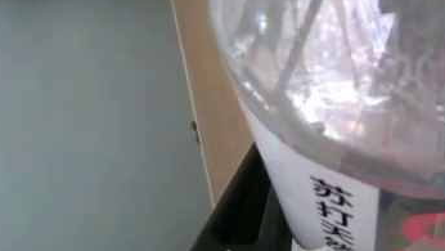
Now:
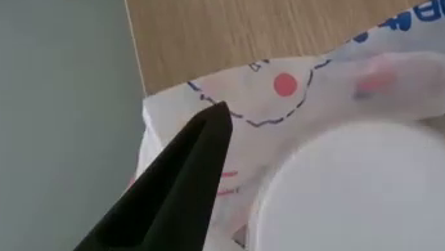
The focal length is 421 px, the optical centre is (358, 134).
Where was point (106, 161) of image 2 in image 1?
[120, 192]
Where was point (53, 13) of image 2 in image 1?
[78, 48]
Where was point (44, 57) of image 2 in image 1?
[67, 89]
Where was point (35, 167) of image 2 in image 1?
[52, 195]
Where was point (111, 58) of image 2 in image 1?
[130, 93]
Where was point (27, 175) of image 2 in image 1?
[45, 203]
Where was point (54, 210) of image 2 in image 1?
[69, 237]
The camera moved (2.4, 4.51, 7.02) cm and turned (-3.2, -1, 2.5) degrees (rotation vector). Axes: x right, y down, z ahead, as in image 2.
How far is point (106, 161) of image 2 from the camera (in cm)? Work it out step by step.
In image 1: (120, 192)
Lens distortion: small
Without the rotation = (120, 192) rotated by (3.2, 1, -2.5) degrees = (133, 178)
Parallax in x = 133 - 106 = 27 px
Pixels from centre = 133 - 358 = -225 px
Depth = (focal length * move right - pixels from centre * move ahead) / parallax = (421 * 2.4 - (-225) * 7.02) / 27 = (1010.4 - (-1579.5)) / 27 = 2589.9 / 27 = 95.9 cm
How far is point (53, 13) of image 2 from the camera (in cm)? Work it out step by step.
In image 1: (78, 48)
Lens distortion: small
Without the rotation = (78, 48) rotated by (3.2, 1, -2.5) degrees = (81, 37)
Parallax in x = 81 - 53 = 28 px
Pixels from centre = 81 - 358 = -277 px
Depth = (focal length * move right - pixels from centre * move ahead) / parallax = (421 * 2.4 - (-277) * 7.02) / 28 = (1010.4 - (-1944.54)) / 28 = 2954.94 / 28 = 105.5 cm
